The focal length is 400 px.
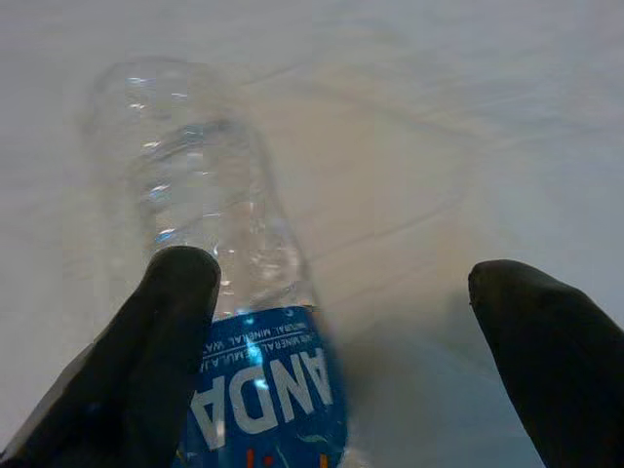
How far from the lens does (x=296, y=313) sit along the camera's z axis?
0.116 meters

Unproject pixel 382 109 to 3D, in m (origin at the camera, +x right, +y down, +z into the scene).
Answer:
(0.031, -0.058, 0.181)

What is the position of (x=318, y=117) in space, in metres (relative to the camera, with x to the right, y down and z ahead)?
(0.002, -0.055, 0.184)

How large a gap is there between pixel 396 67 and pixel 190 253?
0.147 meters

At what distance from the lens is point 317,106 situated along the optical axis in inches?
7.36

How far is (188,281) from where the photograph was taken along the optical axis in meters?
0.083

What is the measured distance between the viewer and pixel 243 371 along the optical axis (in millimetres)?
101

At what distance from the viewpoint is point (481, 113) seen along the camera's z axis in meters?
0.172

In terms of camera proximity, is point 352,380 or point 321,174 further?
point 321,174

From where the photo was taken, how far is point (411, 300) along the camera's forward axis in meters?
0.139

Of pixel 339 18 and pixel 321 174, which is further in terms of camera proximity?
pixel 339 18

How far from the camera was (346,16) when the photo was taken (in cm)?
21.2

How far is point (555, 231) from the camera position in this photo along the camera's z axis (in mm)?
143

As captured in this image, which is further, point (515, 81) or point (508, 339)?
point (515, 81)

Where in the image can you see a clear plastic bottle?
(211, 224)

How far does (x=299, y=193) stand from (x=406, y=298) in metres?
0.060

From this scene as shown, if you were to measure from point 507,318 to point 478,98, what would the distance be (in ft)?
0.409

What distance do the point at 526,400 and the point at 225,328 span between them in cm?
7.1
